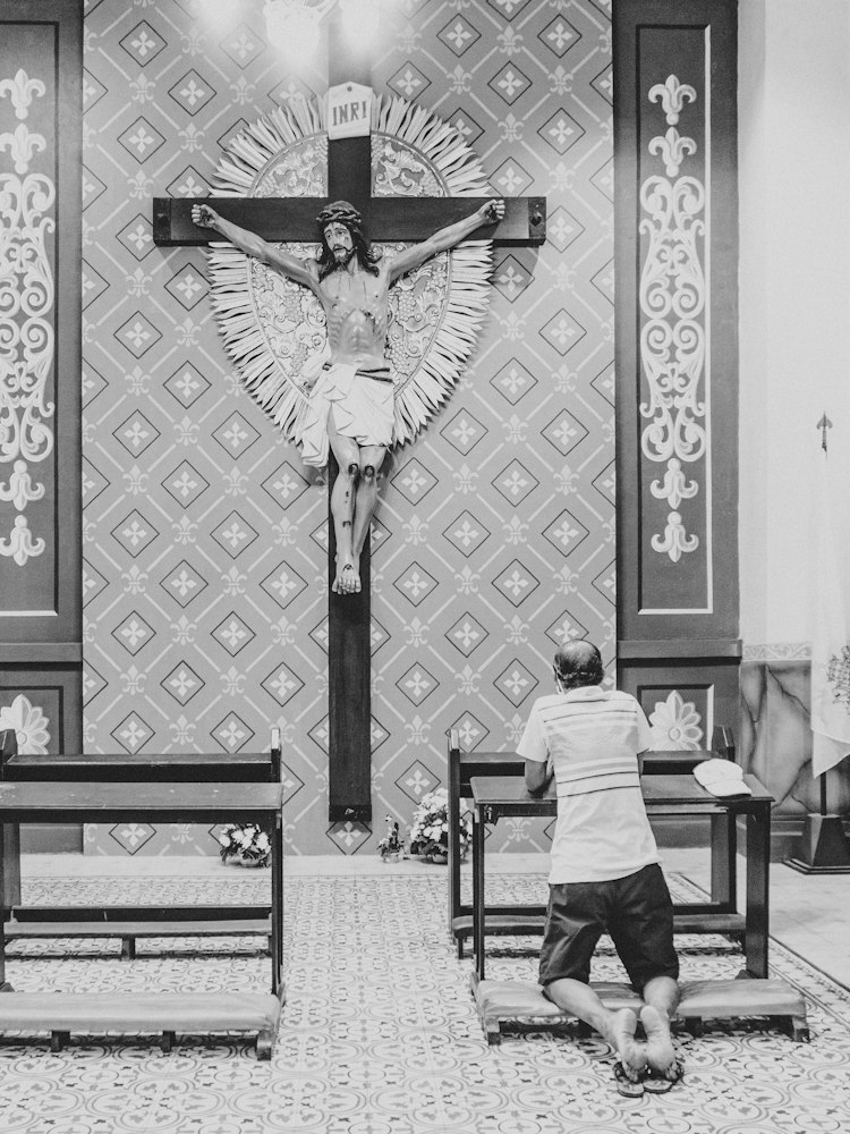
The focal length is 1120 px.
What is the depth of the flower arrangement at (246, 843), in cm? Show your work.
Edge pixels: (219, 845), (270, 845)
Real span: about 24.4 cm
Span in pixels = 270 - 219 = 51 px
Distance from the camera = focal length * real span / span in pixels = 1120 * 24.4 / 51 = 535.8 cm
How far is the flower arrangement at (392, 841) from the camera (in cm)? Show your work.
Edge pixels: (391, 815), (391, 861)
Real span: about 22.6 cm
Span in pixels = 861 - 815 = 46 px
Distance from the camera = focal length * real span / span in pixels = 1120 * 22.6 / 46 = 550.3 cm
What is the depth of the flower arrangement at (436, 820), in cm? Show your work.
Edge pixels: (440, 787), (440, 862)
Real span: about 36.2 cm
Span in pixels = 862 - 787 = 75 px
Distance from the camera = focal length * real span / span in pixels = 1120 * 36.2 / 75 = 540.6 cm
